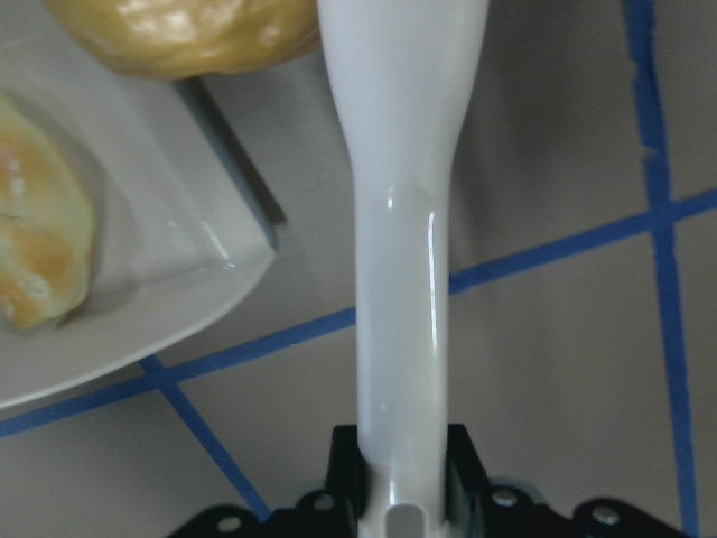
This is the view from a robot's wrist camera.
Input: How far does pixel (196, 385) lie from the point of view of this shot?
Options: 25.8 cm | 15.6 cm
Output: 25.8 cm
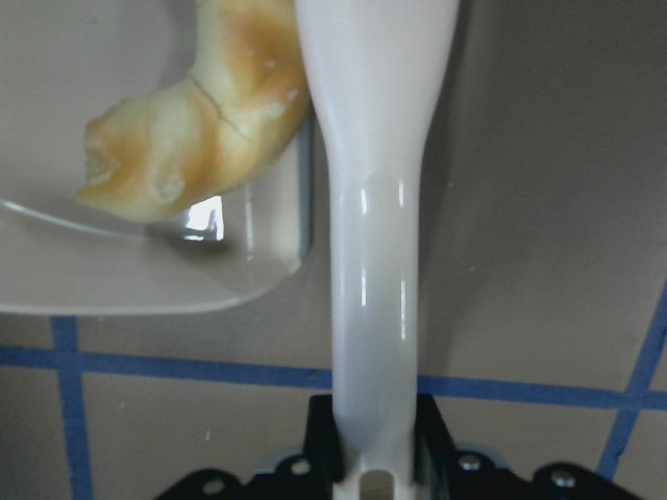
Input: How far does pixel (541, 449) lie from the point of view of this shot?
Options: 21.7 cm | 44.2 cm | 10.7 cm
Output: 21.7 cm
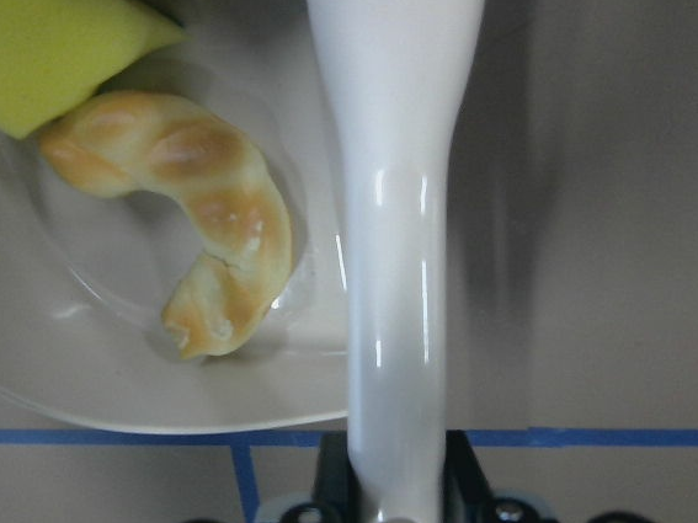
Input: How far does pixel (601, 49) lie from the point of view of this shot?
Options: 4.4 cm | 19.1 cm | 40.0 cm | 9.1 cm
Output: 19.1 cm
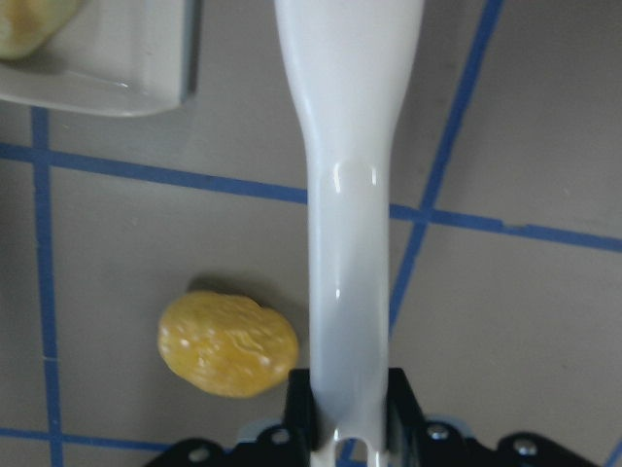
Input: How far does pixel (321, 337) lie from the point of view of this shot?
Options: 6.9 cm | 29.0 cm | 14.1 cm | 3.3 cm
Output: 14.1 cm
